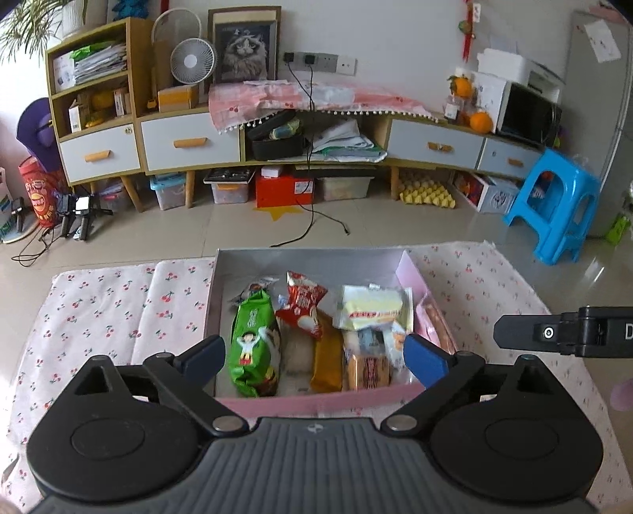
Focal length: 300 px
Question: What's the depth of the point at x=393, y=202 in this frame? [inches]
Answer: 48.6

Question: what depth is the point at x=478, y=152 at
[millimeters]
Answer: 1093

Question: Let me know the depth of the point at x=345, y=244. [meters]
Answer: 0.994

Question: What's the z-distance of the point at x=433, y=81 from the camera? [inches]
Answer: 42.9

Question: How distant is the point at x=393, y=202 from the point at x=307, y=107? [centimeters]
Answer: 56.2

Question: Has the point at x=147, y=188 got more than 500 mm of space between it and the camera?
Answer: yes

